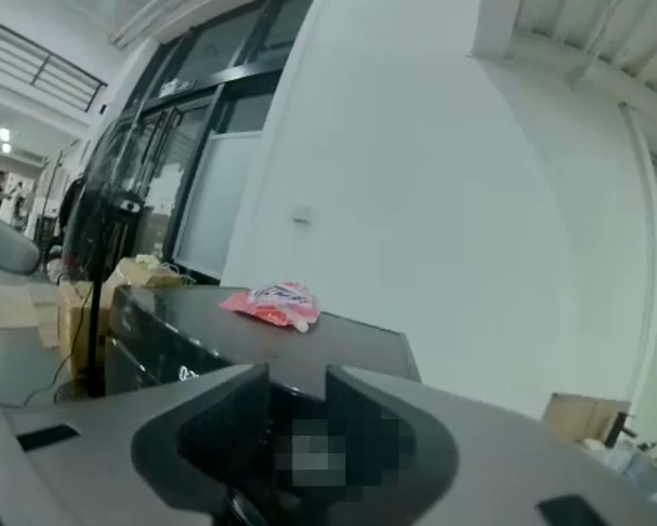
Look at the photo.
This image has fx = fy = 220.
(1) How far is the surface at (129, 314) from where the picture was taken (centimeters)? Number only.
Solution: 30.1
(2) Work out which of the surface at (450, 304) and the machine near (195, 337) is closer to the camera.
Solution: machine near (195, 337)
(3) Tell me if the surface at (192, 271) is farther away than the surface at (467, 325). Yes or no?
Solution: Yes
(4) Where along the depth axis is the surface at (332, 331), counting from the camera (centimeters)? Number only.
Solution: 50.0
